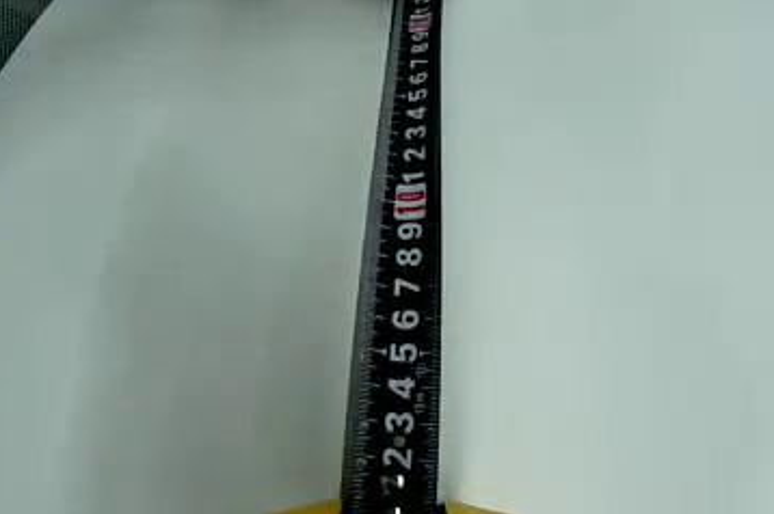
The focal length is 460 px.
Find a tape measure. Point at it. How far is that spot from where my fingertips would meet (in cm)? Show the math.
Where the fingertips would meet: at (416, 497), depth: about 12.5 cm
Tape measure: at (396, 381), depth: about 12.5 cm
Forward = object depth - fingertip depth = 12.5 - 12.5 = 0.0 cm
Right of the fingertips: about -0.6 cm
Down from the fingertips: about -3.6 cm
Total distance = sqrt(forward^2 + right^2 + down^2) = sqrt(0.0^2 + (-0.6)^2 + (-3.6)^2) = 3.6 cm
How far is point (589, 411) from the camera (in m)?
0.138
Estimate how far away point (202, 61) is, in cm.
18.4
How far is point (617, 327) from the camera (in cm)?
14.8
